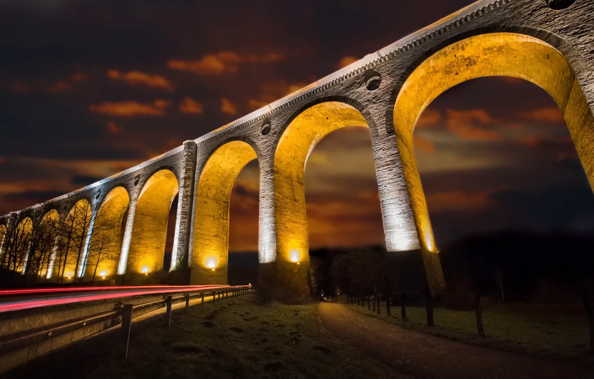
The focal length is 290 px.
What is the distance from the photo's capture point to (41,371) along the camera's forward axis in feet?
11.6

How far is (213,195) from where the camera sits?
2231cm

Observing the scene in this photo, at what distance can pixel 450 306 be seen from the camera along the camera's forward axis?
10539mm

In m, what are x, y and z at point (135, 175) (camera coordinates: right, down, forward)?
(-14.87, -1.33, 26.67)

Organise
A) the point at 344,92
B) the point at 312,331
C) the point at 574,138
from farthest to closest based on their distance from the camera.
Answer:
the point at 344,92 > the point at 574,138 > the point at 312,331

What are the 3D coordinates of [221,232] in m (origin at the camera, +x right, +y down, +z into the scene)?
(-5.78, 3.25, 22.16)

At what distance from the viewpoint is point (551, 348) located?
242 inches

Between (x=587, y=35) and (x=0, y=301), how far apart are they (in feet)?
55.0

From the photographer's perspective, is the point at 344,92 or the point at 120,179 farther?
the point at 120,179

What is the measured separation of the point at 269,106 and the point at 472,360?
16387mm

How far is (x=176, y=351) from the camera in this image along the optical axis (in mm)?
4887

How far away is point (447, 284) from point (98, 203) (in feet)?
102

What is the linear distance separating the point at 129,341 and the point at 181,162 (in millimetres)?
19684

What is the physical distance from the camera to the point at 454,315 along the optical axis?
967cm

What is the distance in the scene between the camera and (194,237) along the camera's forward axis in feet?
65.2

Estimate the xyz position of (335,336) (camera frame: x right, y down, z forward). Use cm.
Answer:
(100, 387, 763)

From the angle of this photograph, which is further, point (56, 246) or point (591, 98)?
point (56, 246)

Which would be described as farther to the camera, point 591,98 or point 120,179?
point 120,179

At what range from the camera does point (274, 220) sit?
15.8 m

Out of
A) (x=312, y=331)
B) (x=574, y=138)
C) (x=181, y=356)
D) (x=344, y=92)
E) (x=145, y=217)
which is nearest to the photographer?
(x=181, y=356)

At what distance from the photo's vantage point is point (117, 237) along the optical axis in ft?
98.5

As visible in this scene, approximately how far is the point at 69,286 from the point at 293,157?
17.3 metres

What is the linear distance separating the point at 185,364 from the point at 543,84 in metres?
16.4
